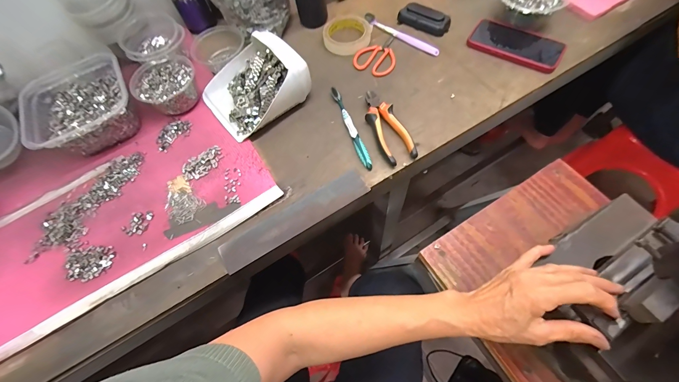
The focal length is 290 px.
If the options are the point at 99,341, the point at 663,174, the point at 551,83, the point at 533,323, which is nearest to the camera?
the point at 533,323

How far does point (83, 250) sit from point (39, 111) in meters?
0.302

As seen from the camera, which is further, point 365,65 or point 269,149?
point 365,65

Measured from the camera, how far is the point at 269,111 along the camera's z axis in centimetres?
49.6

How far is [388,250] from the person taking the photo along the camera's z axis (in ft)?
3.301

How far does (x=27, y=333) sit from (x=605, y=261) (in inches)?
30.15

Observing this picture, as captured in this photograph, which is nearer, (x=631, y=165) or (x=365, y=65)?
(x=365, y=65)

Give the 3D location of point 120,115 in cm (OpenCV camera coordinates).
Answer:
(-37.1, -12.7, 49.2)

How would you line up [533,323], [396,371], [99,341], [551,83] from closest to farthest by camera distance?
[533,323] → [99,341] → [396,371] → [551,83]

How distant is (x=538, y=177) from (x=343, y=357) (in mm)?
425

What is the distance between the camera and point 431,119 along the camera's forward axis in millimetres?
513

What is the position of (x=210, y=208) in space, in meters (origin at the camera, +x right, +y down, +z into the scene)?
(-0.207, 0.029, 0.466)

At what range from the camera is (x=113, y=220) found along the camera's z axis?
47.1 centimetres

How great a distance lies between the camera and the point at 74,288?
430 millimetres

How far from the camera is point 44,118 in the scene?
0.518 m

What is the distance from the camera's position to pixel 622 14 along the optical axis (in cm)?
56.7

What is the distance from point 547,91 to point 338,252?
722 millimetres

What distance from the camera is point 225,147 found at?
51.4 centimetres

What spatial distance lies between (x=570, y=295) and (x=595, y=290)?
20 millimetres

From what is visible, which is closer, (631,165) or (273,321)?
(273,321)

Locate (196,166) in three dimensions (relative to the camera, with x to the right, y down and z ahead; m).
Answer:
(-0.244, -0.041, 0.497)

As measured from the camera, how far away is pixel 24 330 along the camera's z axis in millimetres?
407

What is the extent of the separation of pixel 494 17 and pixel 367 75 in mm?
299
